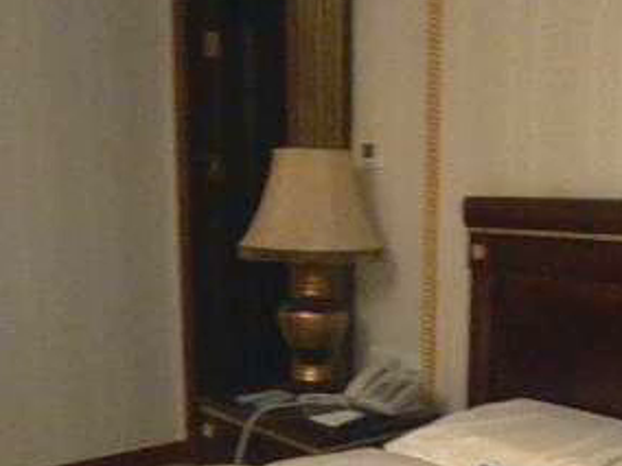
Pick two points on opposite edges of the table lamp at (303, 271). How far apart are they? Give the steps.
Physical size ~ 59.3 cm
Edges: (285, 339), (336, 149)
Size in pixels = sqrt((336 - 285)**2 + (339 - 149)**2) = 197 px
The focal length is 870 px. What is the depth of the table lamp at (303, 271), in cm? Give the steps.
Distance = focal length * physical size / size in pixels = 870 * 59.3 / 197 = 261.9 cm
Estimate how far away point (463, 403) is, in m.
2.60
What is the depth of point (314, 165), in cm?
251.4
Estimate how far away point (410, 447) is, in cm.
200.7
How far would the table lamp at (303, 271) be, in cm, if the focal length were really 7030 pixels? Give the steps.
Distance = focal length * physical size / size in pixels = 7030 * 59.3 / 197 = 2116.1 cm
